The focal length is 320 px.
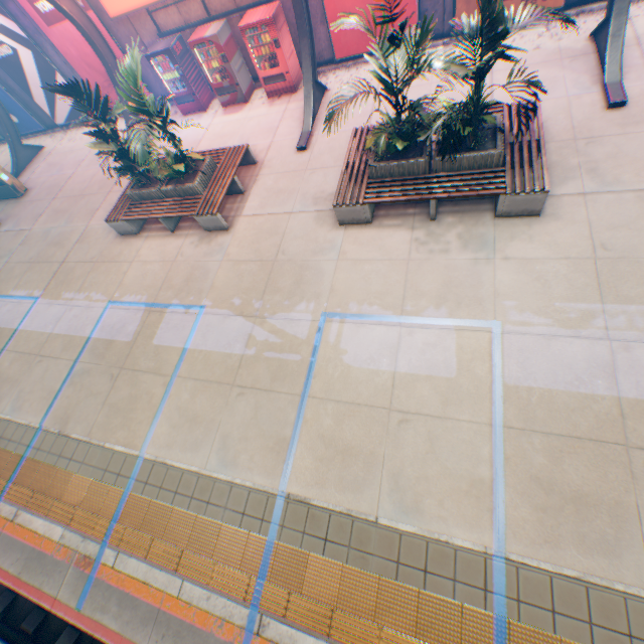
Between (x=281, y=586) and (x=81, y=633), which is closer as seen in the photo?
(x=281, y=586)

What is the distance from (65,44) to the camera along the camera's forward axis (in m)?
11.9

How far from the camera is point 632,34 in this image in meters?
7.55

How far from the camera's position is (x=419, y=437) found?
16.0 ft

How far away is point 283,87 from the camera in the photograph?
422 inches

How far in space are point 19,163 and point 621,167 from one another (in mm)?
21381

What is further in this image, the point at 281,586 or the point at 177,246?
the point at 177,246

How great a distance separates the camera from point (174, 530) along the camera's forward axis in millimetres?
5281

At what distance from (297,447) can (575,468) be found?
152 inches

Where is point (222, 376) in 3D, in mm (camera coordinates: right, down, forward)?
(-1966, 1088, 6387)

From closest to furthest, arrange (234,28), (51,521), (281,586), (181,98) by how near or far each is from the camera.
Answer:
(281,586)
(51,521)
(234,28)
(181,98)

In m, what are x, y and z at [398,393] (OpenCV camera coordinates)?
(1.25, 1.17, 5.25)

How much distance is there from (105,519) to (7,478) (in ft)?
9.81

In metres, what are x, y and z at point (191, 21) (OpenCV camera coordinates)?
(-4.26, -9.82, 10.52)

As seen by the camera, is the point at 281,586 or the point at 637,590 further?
the point at 281,586

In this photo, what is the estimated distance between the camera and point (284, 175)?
8891 mm

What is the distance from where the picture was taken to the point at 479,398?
16.0ft

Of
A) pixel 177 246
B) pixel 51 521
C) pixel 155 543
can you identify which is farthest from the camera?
pixel 177 246

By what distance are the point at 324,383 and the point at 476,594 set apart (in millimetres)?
3380

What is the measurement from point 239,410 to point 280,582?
2642 mm

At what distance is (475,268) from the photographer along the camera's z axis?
5906 millimetres

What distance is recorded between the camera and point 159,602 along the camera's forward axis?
4.87 m

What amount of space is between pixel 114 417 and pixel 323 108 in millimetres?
10142
